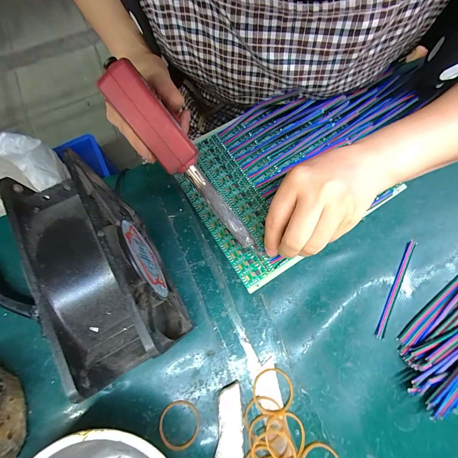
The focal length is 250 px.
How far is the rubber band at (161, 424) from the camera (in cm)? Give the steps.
Edge pixels: (179, 399), (179, 451)
True size: about 4.1 cm
Apparent size = 451 - 399 = 52 px
Depth = focal length * true size / apparent size = 250 * 4.1 / 52 = 19.7 cm
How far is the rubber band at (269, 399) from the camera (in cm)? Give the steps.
Edge pixels: (272, 367), (272, 416)
True size: about 4.0 cm
Apparent size = 416 - 367 = 49 px
Depth = focal length * true size / apparent size = 250 * 4.0 / 49 = 20.4 cm
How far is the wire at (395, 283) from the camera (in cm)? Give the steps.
Edge pixels: (411, 240), (377, 338)
True size: about 9.6 cm
Apparent size = sqrt((411 - 377)^2 + (338 - 240)^2) = 104 px
Depth = focal length * true size / apparent size = 250 * 9.6 / 104 = 23.1 cm
